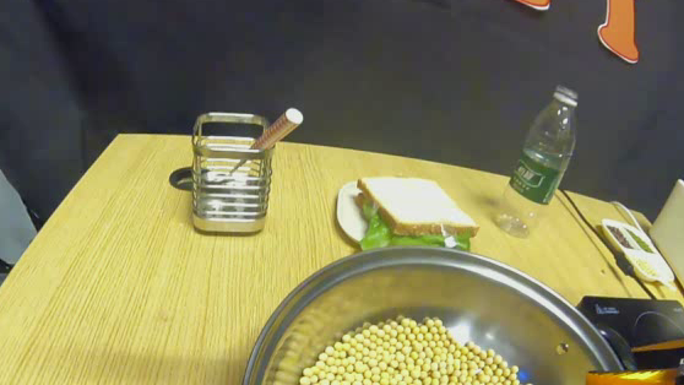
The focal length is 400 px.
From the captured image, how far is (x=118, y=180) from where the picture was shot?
0.389 m

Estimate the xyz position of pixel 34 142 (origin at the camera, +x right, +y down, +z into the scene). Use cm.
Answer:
(-53.9, -13.3, 54.3)

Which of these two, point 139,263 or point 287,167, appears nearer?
point 139,263

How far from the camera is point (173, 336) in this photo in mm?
229

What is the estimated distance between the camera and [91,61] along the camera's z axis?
529 millimetres

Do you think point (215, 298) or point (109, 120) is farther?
point (109, 120)

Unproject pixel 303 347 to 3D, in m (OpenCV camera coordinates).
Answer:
(-0.018, 0.099, 0.204)

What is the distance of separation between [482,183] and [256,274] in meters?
0.432

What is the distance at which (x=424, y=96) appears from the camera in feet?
2.191

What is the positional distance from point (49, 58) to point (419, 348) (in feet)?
2.333

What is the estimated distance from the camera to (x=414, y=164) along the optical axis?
0.606 m

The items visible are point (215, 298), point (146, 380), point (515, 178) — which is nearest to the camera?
point (146, 380)

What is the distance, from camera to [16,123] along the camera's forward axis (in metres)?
0.506

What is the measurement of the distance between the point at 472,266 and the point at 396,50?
482 millimetres

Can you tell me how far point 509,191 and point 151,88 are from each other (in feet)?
1.859

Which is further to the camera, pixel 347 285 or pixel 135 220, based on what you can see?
pixel 135 220

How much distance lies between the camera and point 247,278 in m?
0.302

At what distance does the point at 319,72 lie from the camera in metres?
0.614

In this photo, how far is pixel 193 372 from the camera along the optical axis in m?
0.208

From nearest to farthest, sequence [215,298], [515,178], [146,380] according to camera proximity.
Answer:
1. [146,380]
2. [215,298]
3. [515,178]

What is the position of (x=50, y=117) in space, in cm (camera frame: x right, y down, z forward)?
(-49.4, -18.2, 54.1)

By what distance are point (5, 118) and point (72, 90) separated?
138 millimetres

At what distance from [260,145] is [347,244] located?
0.138 m
